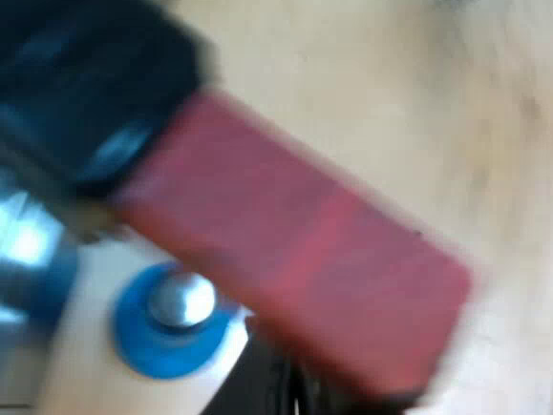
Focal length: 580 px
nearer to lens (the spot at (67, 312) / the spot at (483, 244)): the spot at (67, 312)
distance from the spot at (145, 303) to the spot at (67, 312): 33 mm
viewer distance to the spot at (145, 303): 243 mm
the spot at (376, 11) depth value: 324 mm
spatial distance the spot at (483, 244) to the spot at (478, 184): 33 mm
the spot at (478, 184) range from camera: 307 mm
